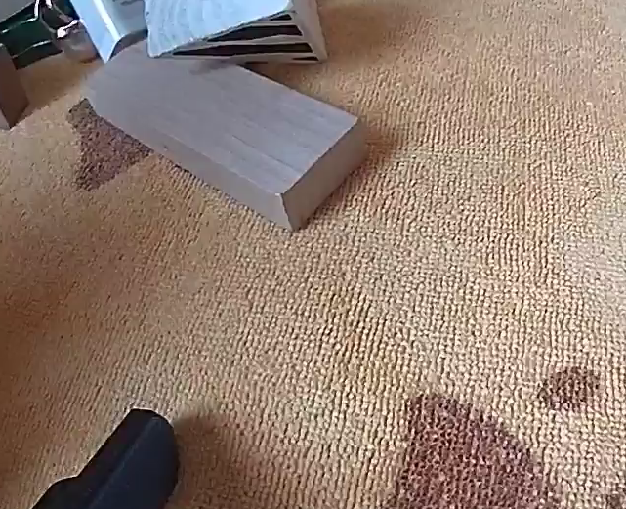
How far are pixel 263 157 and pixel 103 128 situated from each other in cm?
7.0

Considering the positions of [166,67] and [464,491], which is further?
[166,67]

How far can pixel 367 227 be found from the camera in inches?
5.63

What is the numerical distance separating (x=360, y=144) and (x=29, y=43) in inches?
5.93

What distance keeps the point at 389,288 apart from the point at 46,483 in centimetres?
9.0

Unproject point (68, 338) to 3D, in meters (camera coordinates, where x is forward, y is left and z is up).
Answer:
(0.139, 0.061, -0.020)

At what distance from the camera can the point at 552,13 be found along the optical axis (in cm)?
18.4

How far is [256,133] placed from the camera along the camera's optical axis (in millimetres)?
148

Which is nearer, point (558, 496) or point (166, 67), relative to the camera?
point (558, 496)

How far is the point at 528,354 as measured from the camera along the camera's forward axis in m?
0.12

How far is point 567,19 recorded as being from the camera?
0.18 meters

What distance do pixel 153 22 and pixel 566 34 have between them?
12.9 centimetres

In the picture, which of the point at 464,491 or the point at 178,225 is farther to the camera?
the point at 178,225

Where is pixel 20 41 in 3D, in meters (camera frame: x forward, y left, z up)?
(0.209, 0.120, 0.081)

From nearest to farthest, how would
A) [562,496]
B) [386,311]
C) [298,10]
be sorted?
[562,496] < [386,311] < [298,10]

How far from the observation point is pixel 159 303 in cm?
14.1

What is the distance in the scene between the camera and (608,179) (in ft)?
0.46

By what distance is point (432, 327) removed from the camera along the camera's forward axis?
0.410ft

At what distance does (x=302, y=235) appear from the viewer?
145 millimetres

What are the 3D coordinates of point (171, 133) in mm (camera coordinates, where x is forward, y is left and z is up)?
(155, 38, 31)

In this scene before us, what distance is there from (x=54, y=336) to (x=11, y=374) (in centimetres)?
1.5

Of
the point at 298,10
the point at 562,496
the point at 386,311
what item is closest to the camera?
the point at 562,496
